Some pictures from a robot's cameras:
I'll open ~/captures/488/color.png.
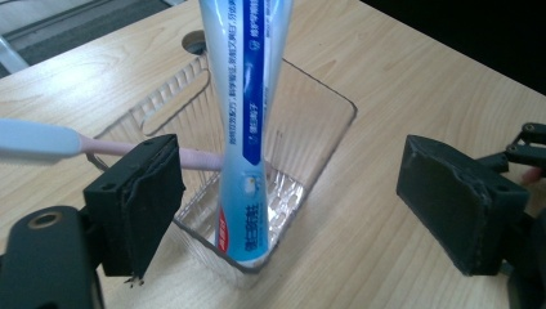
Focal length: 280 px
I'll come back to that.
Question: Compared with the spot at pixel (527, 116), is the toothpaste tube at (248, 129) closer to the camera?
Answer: yes

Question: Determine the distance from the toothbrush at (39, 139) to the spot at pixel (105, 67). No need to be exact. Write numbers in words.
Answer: ten inches

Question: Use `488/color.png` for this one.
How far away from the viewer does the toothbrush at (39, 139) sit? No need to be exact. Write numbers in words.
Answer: four inches

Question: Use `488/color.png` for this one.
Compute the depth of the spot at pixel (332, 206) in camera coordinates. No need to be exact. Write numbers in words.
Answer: nine inches

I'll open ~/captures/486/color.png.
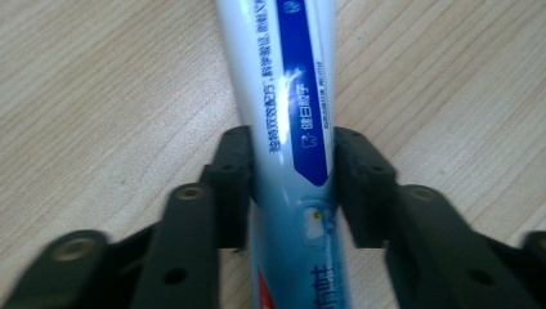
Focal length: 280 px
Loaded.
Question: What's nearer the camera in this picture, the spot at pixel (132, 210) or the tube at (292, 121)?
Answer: the tube at (292, 121)

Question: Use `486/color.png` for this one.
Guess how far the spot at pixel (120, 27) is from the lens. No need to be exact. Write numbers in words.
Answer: five inches

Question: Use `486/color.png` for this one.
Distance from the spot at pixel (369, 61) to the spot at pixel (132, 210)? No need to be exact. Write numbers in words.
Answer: five inches

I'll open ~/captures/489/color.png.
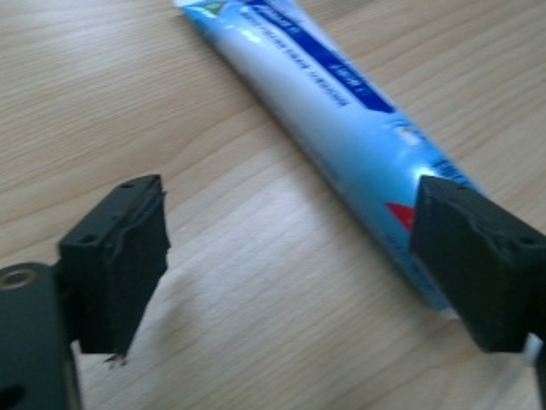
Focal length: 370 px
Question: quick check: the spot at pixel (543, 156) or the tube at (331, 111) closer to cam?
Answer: the tube at (331, 111)

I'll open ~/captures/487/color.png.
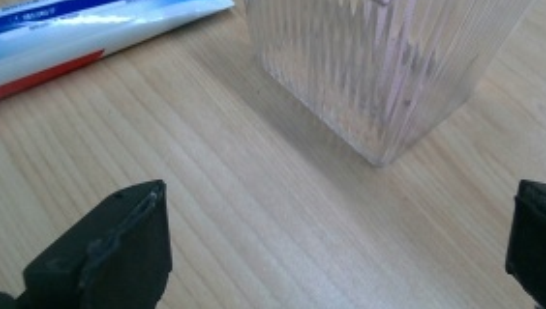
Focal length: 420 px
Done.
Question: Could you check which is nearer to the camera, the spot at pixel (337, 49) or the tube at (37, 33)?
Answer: the spot at pixel (337, 49)

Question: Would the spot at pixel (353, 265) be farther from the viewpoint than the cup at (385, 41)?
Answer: yes

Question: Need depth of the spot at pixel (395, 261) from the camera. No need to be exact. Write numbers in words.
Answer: seven inches

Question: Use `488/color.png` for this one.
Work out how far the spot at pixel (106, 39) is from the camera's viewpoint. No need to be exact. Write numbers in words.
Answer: thirteen inches

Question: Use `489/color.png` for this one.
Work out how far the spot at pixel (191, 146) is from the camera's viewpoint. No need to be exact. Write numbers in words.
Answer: six inches

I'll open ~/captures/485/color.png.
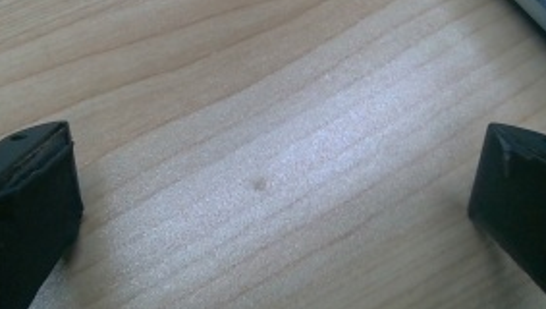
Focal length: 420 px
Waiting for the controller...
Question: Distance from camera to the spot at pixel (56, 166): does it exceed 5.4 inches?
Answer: no

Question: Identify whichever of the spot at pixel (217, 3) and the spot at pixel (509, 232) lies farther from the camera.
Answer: the spot at pixel (217, 3)

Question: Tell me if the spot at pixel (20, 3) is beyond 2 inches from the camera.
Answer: yes

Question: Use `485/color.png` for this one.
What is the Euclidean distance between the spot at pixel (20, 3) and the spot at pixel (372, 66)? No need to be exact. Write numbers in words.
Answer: four inches

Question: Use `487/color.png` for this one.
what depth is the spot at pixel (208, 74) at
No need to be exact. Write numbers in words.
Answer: nine inches

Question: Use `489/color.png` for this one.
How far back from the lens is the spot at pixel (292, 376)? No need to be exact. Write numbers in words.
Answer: five inches

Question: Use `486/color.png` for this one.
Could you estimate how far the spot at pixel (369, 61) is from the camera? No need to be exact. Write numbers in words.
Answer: five inches

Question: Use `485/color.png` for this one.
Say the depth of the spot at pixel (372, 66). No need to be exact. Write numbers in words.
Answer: five inches

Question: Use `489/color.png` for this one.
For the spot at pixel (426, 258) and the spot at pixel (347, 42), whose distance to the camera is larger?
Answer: the spot at pixel (347, 42)

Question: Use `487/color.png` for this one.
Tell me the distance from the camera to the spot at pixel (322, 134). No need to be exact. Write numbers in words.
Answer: eight inches

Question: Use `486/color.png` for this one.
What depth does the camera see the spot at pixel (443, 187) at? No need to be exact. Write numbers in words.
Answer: five inches

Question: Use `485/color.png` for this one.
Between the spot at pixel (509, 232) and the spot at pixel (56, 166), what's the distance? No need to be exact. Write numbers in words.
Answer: three inches

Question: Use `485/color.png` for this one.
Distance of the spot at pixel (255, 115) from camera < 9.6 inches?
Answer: yes

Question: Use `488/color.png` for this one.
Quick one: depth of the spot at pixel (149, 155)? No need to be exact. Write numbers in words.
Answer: three inches

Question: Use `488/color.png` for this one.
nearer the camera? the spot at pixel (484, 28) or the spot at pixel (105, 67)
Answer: the spot at pixel (105, 67)

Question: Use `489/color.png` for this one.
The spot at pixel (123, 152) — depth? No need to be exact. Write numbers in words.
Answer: six inches

